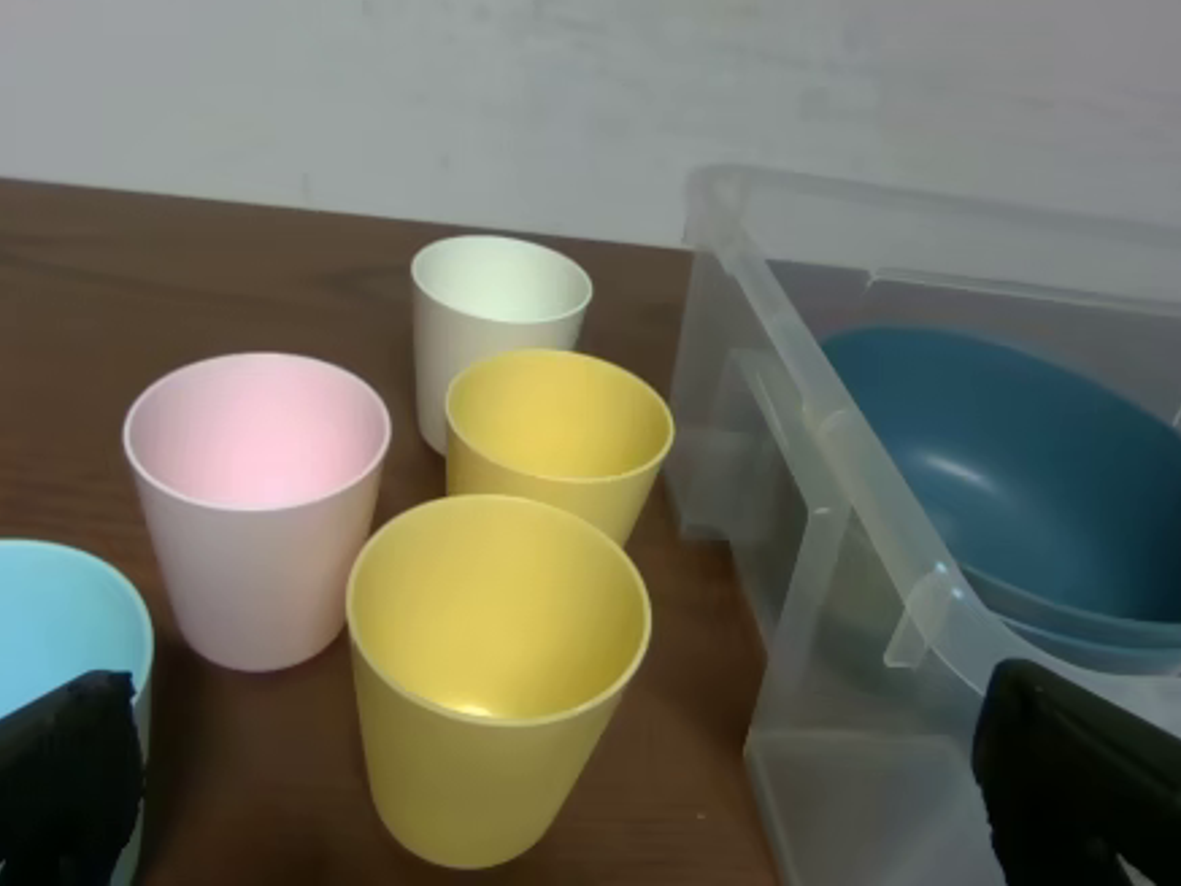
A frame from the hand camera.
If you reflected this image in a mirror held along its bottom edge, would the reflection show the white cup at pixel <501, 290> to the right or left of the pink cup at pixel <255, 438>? Right.
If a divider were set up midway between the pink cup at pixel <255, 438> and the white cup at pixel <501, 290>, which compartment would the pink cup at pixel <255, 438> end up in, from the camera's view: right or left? Left.
